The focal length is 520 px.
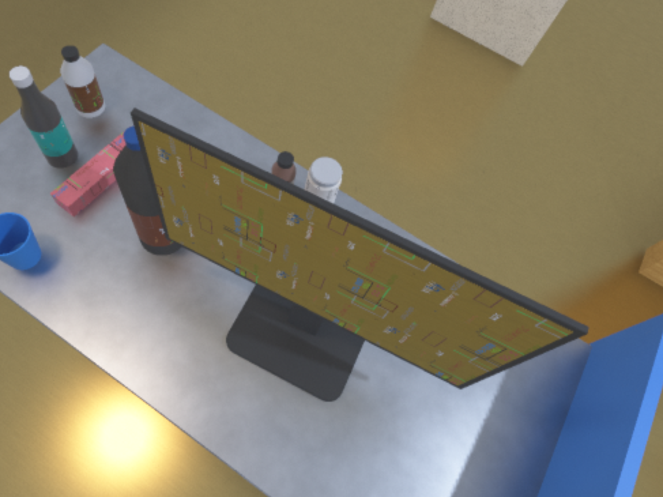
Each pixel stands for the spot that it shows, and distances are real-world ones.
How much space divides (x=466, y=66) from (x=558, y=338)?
193.0cm

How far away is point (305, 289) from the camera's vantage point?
2.375ft

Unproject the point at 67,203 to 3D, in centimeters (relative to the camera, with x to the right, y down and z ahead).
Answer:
(-48.0, -8.1, 90.8)

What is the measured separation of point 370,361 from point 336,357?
0.207 ft

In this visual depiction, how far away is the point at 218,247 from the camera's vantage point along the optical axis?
28.96 inches

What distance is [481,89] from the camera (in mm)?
2176

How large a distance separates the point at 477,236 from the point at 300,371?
1.165 m

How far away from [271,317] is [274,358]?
2.82 inches

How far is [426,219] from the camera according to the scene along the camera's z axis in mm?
1865

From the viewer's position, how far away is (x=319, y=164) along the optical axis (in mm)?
920

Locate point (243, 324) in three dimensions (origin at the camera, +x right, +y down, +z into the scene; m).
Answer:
(-0.155, 0.133, 0.903)

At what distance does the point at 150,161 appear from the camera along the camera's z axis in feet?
1.969

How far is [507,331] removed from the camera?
0.571 metres

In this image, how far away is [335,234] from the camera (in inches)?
21.86

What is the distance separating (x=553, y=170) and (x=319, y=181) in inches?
57.44

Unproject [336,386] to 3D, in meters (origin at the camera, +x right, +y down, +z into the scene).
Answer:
(0.008, 0.232, 0.888)

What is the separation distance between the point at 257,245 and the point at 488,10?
192.8 cm

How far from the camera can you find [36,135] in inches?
34.77
